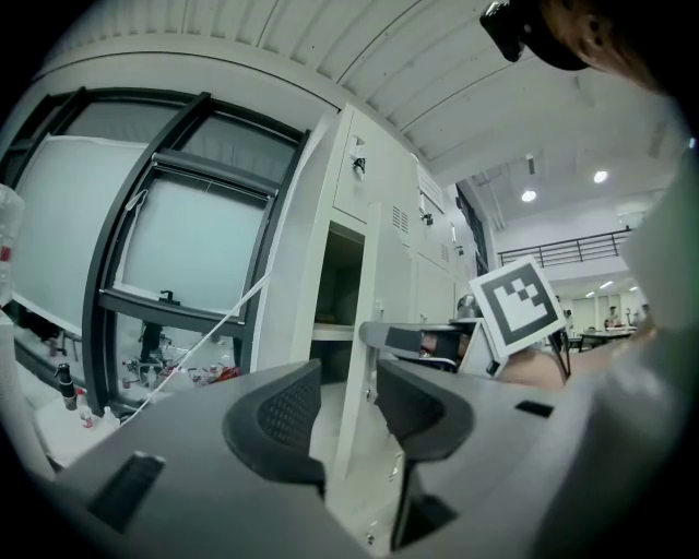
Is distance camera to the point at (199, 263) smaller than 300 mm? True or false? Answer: False.
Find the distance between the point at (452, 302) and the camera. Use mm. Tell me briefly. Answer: I'd say 586 mm.
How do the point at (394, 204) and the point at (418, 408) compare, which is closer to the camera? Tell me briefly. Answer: The point at (418, 408) is closest.
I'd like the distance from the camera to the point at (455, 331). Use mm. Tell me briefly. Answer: Close to 123 mm.
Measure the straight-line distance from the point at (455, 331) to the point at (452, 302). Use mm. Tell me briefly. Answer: Around 566 mm, point to point.
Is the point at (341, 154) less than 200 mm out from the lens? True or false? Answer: False.
